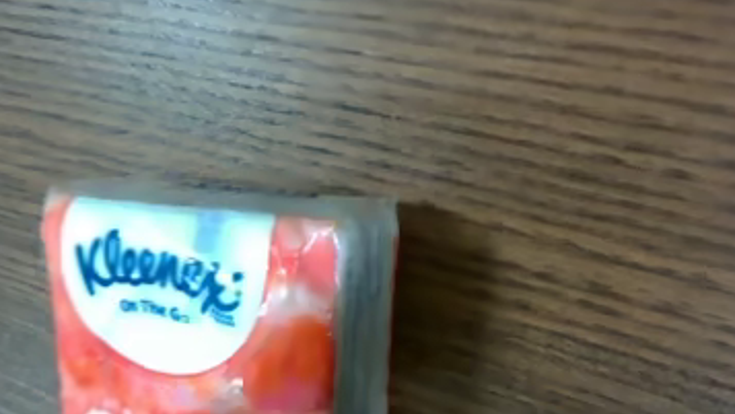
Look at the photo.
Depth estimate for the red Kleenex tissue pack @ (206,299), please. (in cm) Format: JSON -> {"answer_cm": 9.0}
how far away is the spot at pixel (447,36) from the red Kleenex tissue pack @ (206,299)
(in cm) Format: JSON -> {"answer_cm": 5.5}
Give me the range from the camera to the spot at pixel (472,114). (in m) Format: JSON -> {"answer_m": 0.107}
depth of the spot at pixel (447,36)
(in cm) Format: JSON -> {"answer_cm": 10.6}
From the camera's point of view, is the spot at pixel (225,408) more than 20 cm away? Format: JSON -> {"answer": false}
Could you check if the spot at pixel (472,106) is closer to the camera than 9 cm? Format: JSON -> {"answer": false}
